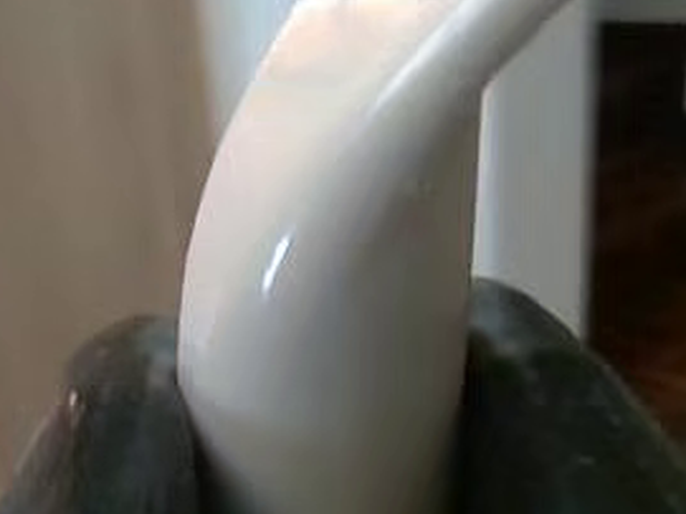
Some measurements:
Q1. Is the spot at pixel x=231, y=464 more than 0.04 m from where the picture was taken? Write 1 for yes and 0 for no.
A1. 1

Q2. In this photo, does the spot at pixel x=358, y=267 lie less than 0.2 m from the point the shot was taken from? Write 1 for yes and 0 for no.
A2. 1

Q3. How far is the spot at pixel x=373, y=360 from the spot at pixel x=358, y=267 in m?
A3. 0.007

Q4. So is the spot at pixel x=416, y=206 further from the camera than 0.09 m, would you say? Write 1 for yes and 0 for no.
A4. 0

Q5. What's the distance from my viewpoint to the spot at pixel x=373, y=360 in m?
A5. 0.066

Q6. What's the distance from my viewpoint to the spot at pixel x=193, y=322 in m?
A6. 0.071

